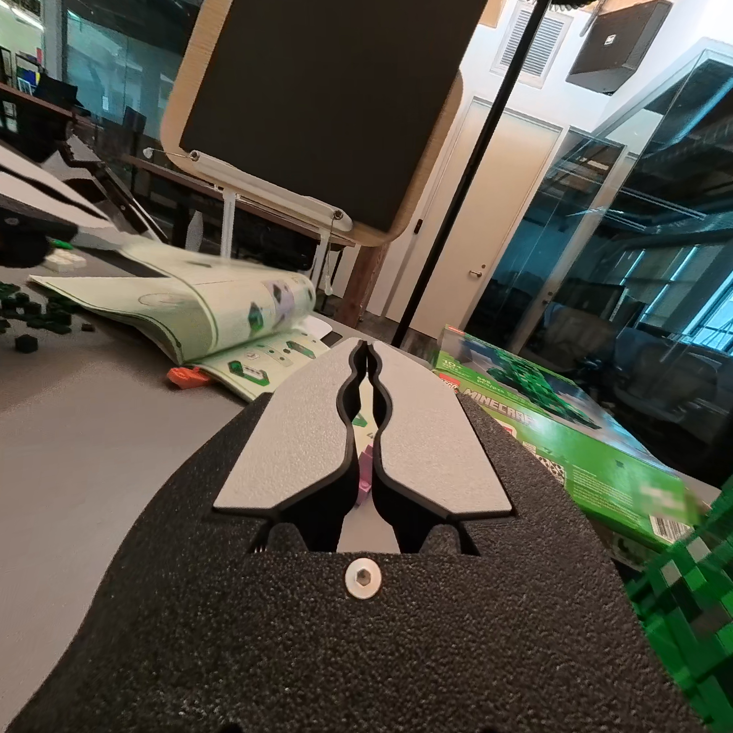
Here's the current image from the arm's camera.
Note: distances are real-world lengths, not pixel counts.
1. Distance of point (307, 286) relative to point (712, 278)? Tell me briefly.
Roughly 688.1 cm.
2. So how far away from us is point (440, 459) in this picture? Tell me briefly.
Approximately 7.4 cm.
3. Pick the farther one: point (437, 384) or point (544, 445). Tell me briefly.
Point (544, 445) is deeper.
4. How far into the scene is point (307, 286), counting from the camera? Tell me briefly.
The depth is 41.0 cm.
